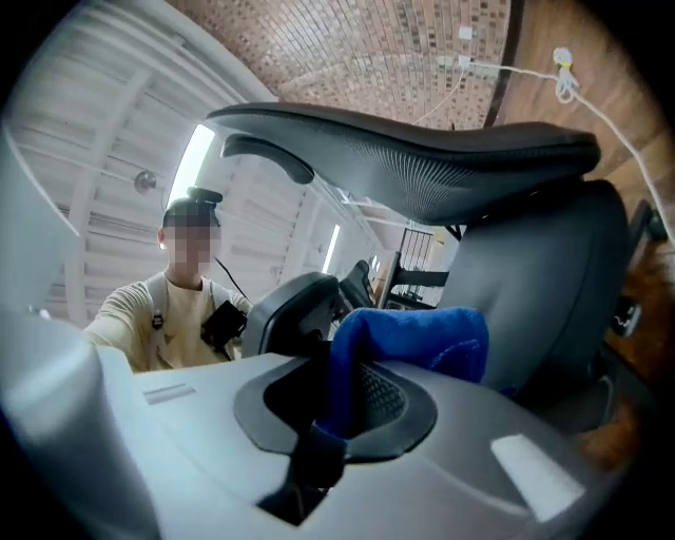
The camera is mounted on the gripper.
1. Need depth of the spot at 277,204 from the camera. Use m. Format: JSON
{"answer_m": 2.73}
2. Taking depth into account, what's the distance between the spot at 352,289 and the spot at 275,224? Use m. Format: JSON
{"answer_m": 2.92}
3. Which is nearer to the camera, would you say: the spot at 261,189 or the spot at 275,224? Format: JSON
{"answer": "spot at 261,189"}
4. From this vantage point, how far off is the spot at 352,289? Use m. Format: JSON
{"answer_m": 0.32}
